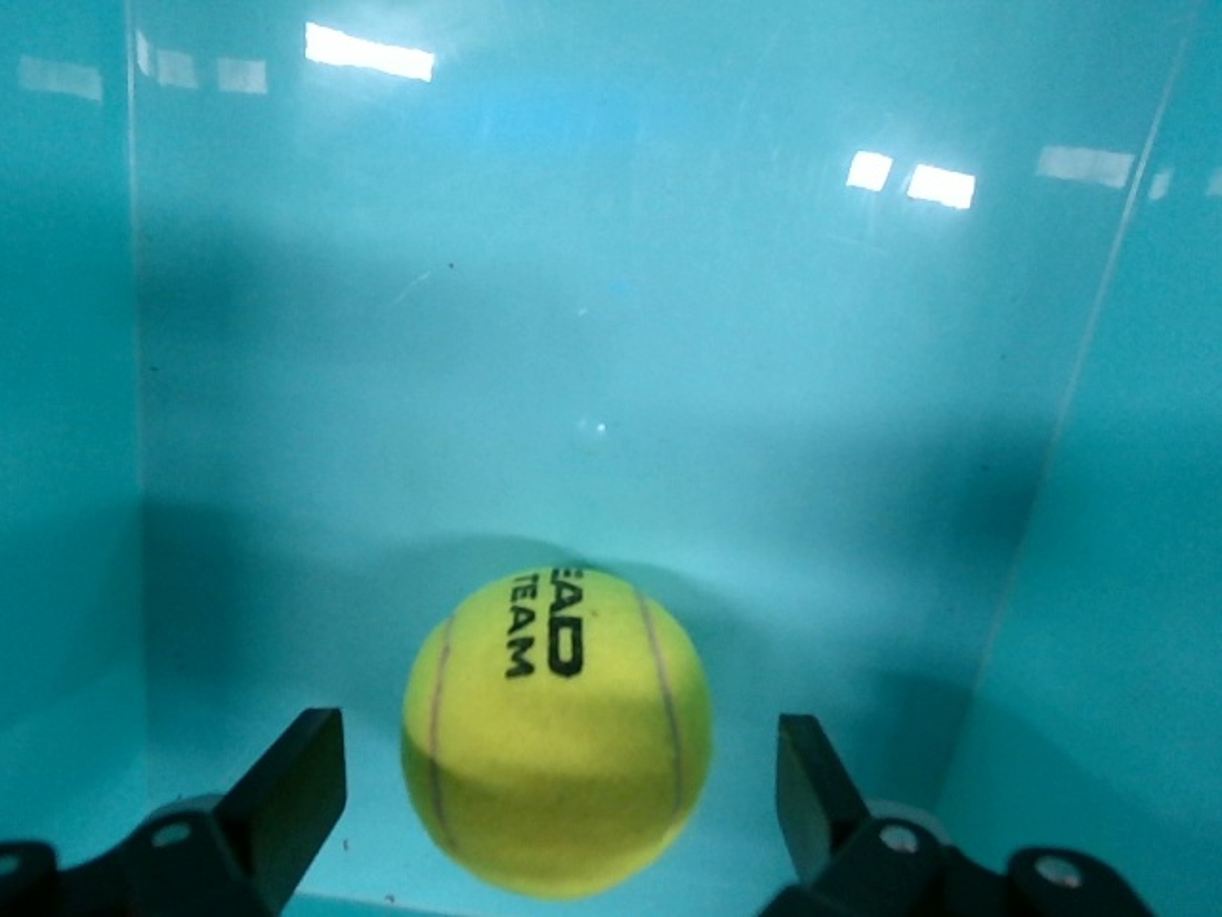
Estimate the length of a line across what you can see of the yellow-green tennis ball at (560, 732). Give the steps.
Actual span ≈ 6.0 cm
Opposite edges: (403, 732), (711, 732)
Span in the image = 711 - 403 = 308 px
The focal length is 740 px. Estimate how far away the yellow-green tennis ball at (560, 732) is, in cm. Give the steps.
Distance from the camera = focal length × actual span / span in the image = 740 × 6.0 / 308 = 14.4 cm
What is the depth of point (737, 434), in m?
0.18
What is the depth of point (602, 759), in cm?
13.2
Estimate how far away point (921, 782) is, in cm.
19.9
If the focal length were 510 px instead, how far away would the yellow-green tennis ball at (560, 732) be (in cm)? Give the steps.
Distance from the camera = focal length × actual span / span in the image = 510 × 6.0 / 308 = 9.9 cm
